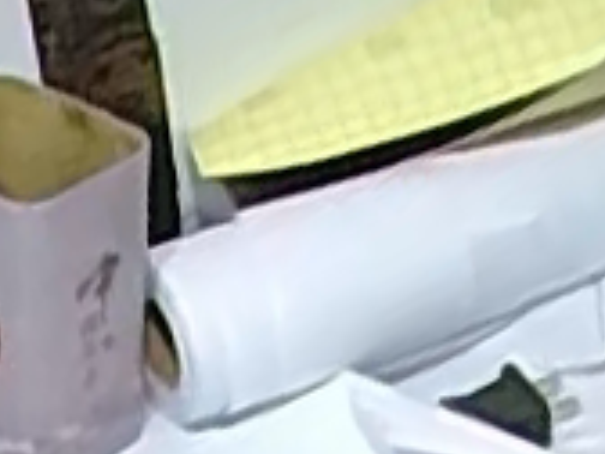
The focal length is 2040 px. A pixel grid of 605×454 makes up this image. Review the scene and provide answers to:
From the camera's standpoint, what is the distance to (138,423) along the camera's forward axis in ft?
2.229

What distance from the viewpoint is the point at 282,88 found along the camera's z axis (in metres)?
0.724

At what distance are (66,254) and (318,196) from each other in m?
0.126

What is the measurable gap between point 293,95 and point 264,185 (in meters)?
0.033

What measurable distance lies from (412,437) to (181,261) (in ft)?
0.309

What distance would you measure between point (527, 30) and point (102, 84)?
0.157m

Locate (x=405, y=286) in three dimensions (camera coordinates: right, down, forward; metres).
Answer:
(0.034, 0.020, 0.693)

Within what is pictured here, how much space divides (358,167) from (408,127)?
27 mm

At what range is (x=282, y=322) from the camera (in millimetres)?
685

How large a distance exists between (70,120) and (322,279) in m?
0.100

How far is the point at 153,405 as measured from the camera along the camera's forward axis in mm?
687

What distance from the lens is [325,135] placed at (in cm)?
72.8

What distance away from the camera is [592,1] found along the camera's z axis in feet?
2.443

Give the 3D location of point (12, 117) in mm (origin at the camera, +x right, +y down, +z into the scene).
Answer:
(-95, -36, 669)

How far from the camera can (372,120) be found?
2.416 ft

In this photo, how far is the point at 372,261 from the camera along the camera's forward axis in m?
0.693

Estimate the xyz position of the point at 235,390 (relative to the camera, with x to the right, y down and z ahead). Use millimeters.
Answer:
(-22, 54, 683)

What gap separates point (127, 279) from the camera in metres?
0.644
